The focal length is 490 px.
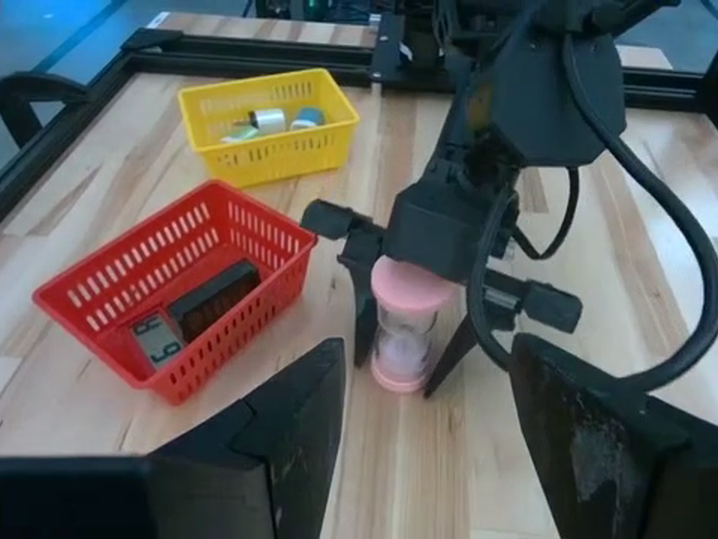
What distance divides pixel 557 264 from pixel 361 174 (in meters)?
0.208

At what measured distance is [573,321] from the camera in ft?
0.878

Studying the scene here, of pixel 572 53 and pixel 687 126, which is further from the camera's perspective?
pixel 687 126

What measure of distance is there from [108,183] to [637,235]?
1.644ft

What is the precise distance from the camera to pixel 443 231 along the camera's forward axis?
0.241 metres

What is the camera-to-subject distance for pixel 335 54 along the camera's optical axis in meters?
0.636

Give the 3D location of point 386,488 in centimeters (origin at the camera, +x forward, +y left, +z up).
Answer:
(28.6, -1.7, -13.0)

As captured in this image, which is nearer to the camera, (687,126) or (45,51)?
(687,126)

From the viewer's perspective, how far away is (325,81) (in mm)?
510

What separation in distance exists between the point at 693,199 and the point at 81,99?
649 millimetres

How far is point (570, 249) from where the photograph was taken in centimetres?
41.7

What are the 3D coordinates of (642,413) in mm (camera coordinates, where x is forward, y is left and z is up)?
(66, -40, -20)

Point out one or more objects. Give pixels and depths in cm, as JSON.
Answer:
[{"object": "pink hourglass", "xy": [406, 318], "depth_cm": 27.6}]

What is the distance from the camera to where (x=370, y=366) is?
13.46 inches

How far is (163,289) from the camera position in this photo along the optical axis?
15.15 inches

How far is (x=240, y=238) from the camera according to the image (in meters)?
0.404

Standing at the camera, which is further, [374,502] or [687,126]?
[687,126]

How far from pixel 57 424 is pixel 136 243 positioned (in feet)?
0.419
